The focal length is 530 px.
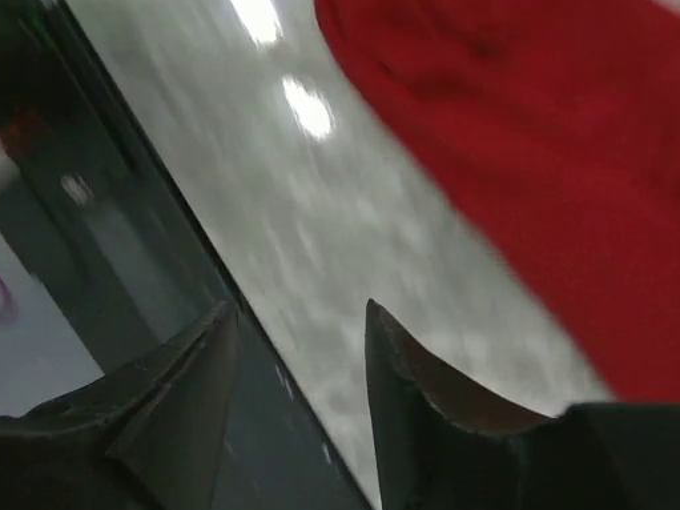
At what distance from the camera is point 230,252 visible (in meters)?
0.32

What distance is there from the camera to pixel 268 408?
0.34 metres

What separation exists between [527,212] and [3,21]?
0.28 meters

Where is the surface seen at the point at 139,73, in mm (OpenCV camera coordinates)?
(-114, -103, 291)

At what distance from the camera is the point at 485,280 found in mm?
291

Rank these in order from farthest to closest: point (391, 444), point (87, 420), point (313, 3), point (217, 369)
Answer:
point (313, 3) > point (217, 369) > point (391, 444) > point (87, 420)

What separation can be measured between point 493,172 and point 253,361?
7.35 inches

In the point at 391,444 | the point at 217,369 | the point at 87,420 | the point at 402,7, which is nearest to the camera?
the point at 87,420

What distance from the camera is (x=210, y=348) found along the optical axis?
118 millimetres

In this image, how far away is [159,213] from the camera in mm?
313

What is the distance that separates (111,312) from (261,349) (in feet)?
0.34

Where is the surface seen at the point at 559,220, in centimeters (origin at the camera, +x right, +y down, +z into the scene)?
(10.4, -1.6, 25.2)

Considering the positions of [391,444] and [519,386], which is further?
[519,386]

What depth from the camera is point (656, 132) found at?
9.37 inches

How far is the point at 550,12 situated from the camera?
235 millimetres

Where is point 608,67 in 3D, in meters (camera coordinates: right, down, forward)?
(0.120, -0.084, 0.237)

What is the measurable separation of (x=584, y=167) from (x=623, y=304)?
74 millimetres

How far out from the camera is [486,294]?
0.963ft

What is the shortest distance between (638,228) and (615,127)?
1.88 inches

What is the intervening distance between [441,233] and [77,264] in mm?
231

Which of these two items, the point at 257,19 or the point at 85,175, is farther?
the point at 85,175

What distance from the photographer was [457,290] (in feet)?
0.97
